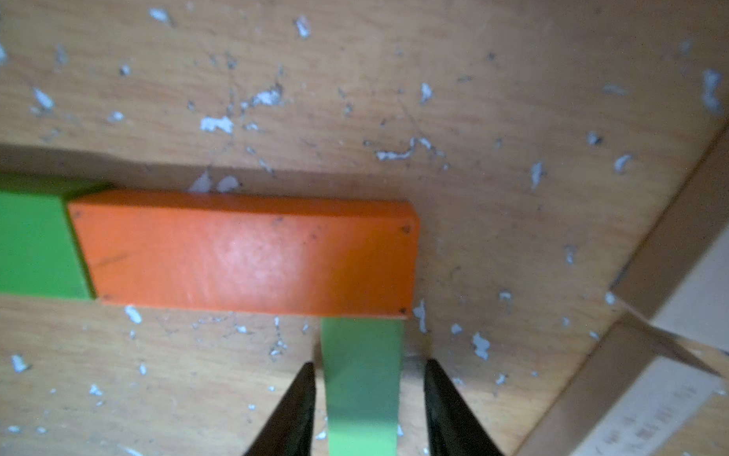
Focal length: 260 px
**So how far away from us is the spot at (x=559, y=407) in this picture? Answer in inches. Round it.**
4in

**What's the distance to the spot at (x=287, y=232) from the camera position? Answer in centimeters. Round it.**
7cm

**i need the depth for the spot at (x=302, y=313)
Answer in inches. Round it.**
3in

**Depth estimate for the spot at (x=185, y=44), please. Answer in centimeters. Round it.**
7cm

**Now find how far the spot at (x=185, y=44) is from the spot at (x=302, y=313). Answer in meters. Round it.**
0.07m

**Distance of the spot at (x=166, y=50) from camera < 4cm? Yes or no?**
no

